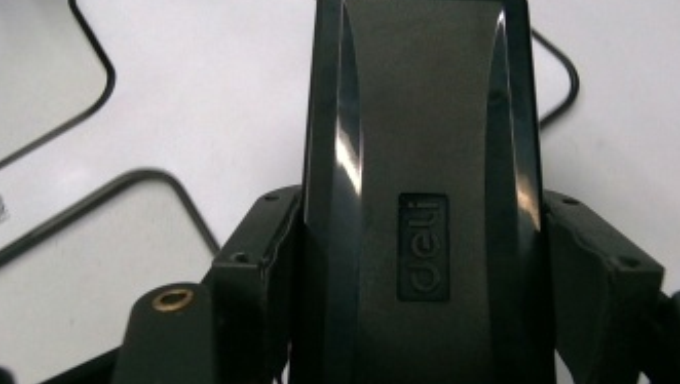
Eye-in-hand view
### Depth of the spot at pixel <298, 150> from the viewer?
approximately 18.1 cm

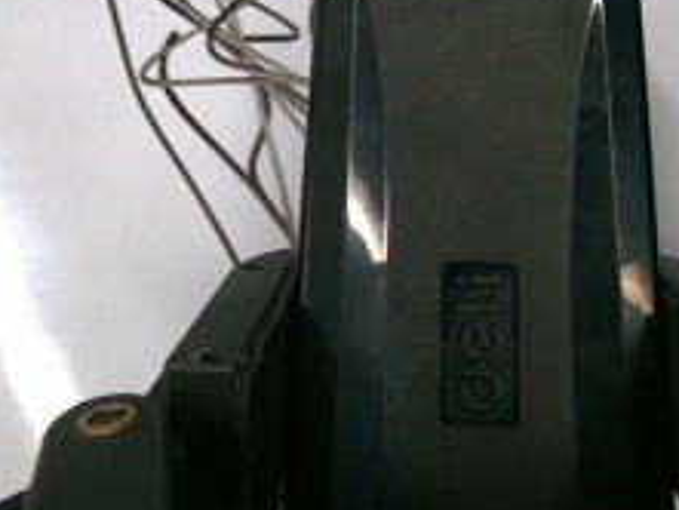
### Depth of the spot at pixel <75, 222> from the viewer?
approximately 12.5 cm

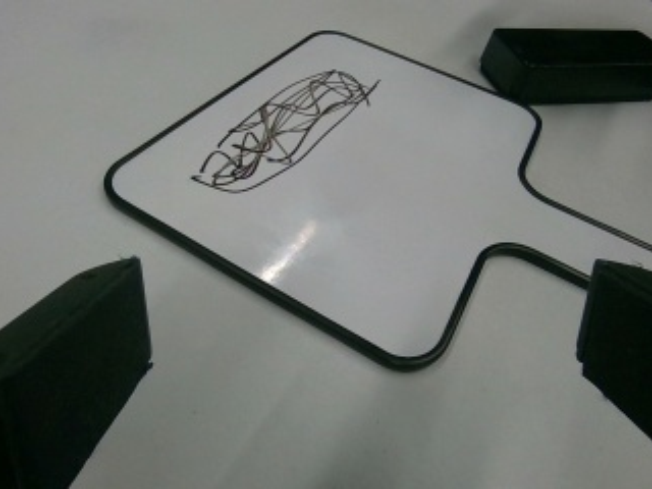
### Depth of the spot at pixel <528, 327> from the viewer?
approximately 17.6 cm

